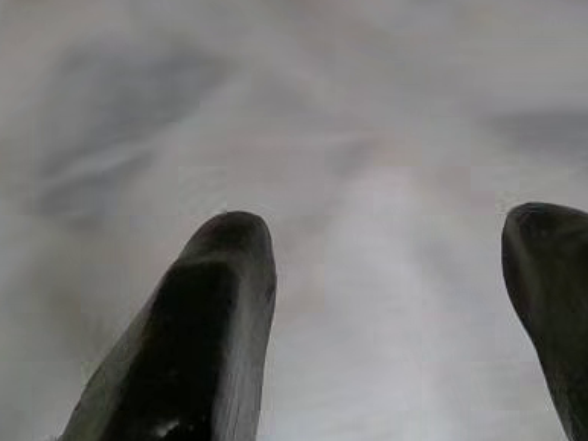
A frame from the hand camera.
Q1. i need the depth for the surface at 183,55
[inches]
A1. 30.0

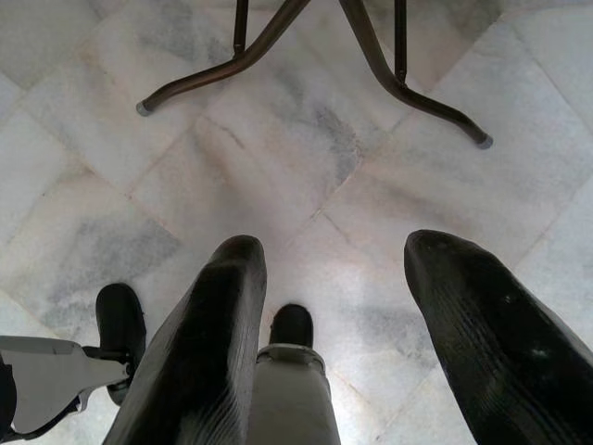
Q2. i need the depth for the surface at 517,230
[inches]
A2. 26.9

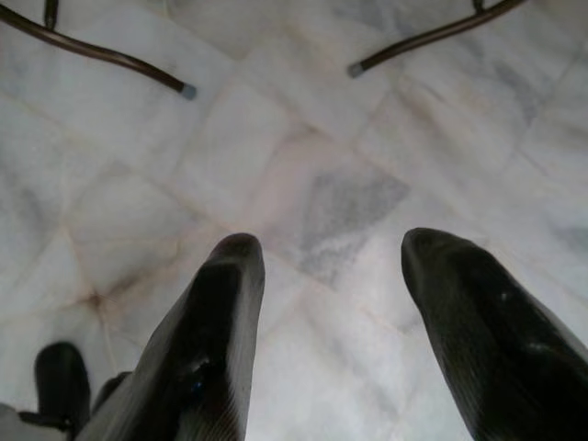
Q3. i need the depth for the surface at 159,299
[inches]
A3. 25.0

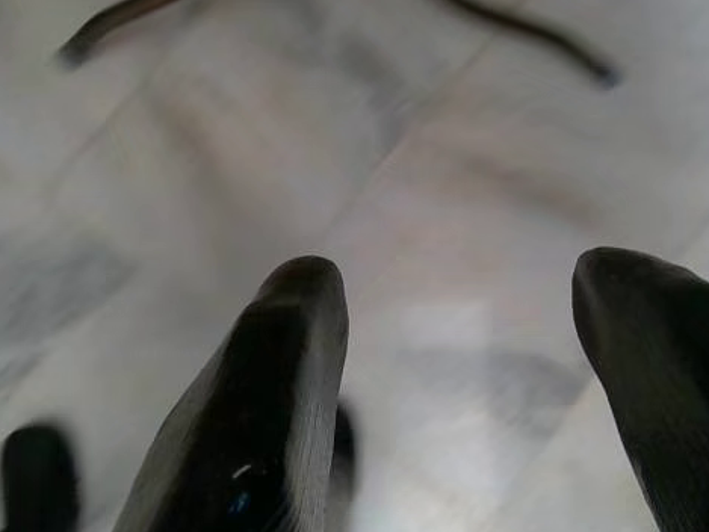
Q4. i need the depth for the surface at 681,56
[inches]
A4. 29.8

